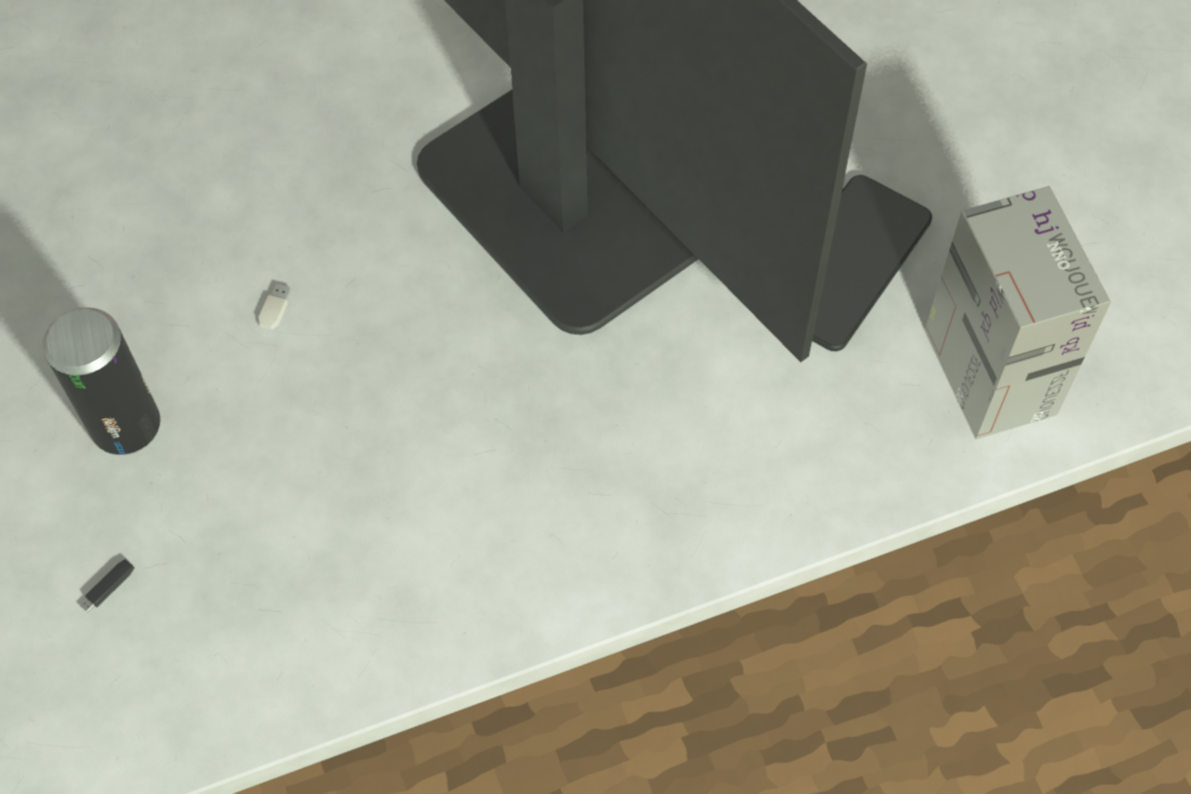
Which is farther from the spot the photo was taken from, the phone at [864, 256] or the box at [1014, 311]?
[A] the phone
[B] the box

A

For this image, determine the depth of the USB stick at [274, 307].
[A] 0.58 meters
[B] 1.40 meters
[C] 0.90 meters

B

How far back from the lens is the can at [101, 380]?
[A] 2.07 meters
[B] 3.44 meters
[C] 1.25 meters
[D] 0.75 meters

C

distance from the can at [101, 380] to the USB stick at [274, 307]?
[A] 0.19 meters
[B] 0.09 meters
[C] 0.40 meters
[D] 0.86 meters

A

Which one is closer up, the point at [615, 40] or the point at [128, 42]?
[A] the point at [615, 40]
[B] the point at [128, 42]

A

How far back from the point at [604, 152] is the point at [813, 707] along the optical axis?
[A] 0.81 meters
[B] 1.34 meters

A

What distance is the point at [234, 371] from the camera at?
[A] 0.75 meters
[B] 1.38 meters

B

